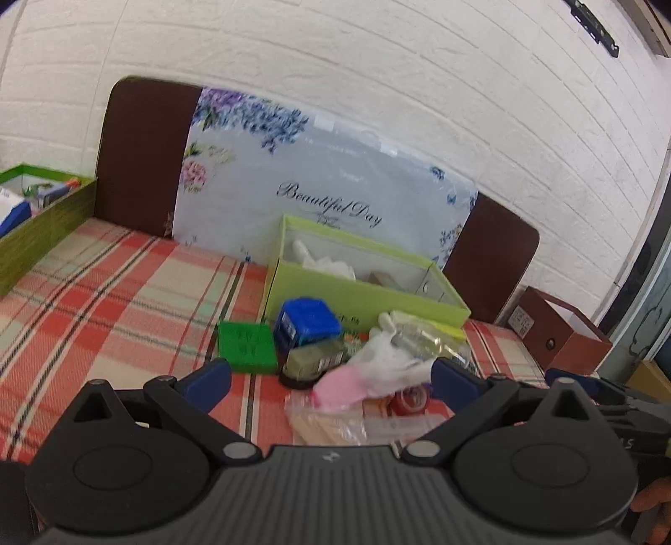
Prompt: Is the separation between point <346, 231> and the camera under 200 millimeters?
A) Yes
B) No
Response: B

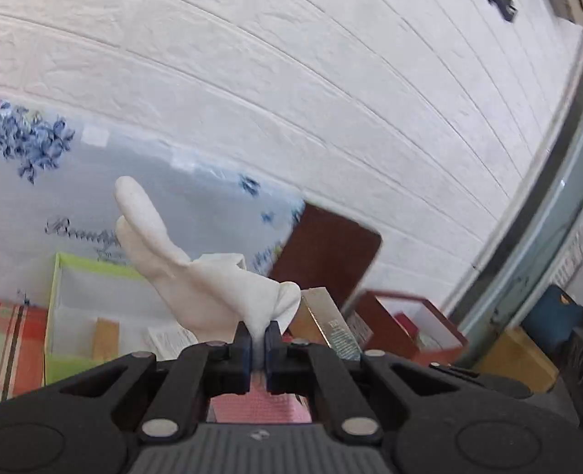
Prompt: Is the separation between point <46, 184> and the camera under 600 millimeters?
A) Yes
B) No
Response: A

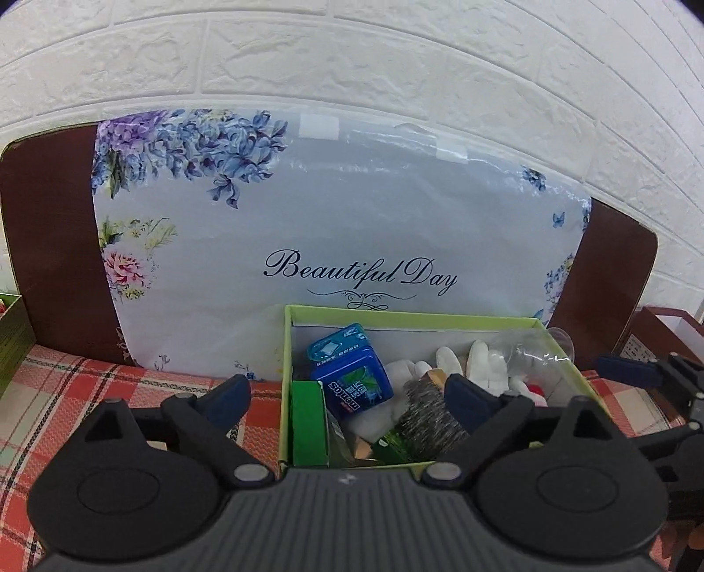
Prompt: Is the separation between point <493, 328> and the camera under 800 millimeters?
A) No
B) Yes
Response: B

